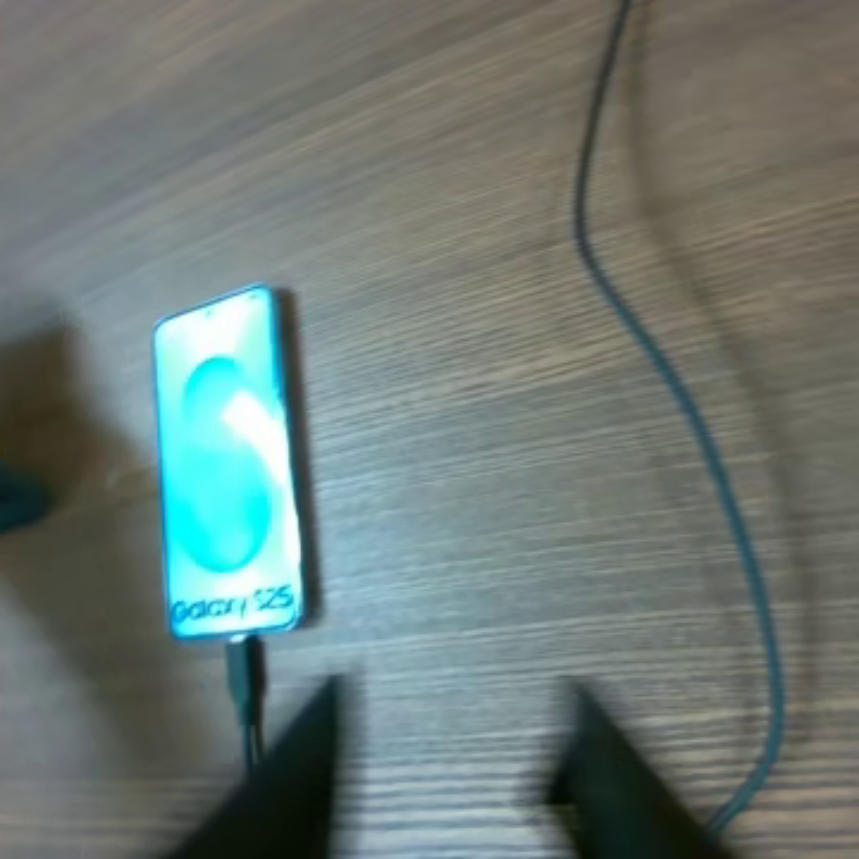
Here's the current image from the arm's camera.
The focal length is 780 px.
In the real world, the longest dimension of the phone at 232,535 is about 14 centimetres.
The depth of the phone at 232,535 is 32 centimetres.
